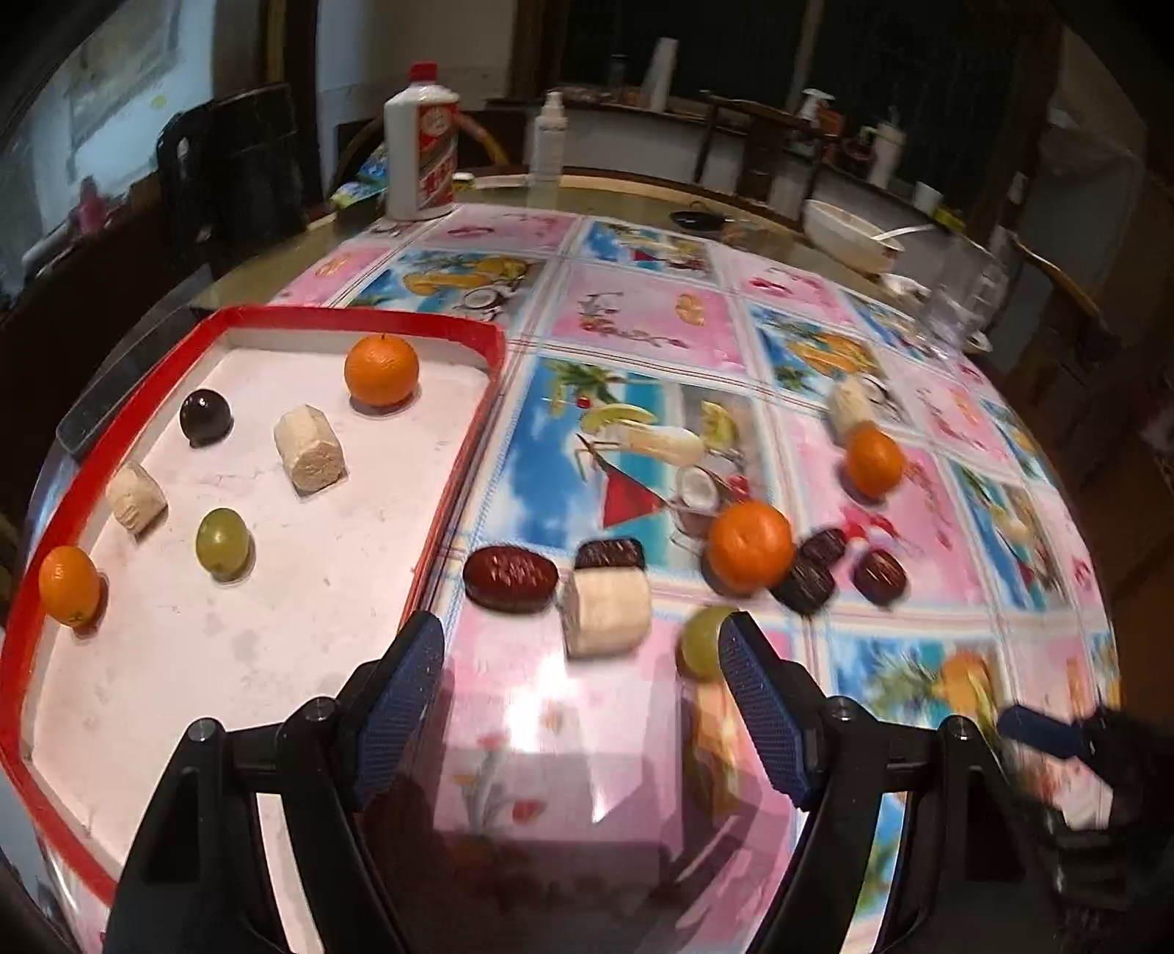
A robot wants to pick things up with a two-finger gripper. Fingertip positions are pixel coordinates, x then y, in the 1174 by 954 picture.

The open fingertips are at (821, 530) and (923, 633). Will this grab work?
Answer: No

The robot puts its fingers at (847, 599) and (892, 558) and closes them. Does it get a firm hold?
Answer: Yes

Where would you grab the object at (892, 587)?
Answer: [[854, 544], [896, 616]]

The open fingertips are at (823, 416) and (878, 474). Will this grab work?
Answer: No

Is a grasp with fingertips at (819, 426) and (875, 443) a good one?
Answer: Yes

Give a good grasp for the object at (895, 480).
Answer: [[817, 395], [895, 506]]

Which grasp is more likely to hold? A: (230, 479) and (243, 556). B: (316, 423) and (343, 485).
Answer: B

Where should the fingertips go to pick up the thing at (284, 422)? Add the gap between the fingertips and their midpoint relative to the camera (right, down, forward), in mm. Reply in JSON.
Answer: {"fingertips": [[266, 485], [359, 435]], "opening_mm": 48, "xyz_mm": [-116, -15, 170]}

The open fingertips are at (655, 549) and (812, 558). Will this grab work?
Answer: Yes

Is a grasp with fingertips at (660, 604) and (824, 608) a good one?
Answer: No

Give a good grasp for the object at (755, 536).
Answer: [[658, 546], [812, 569]]

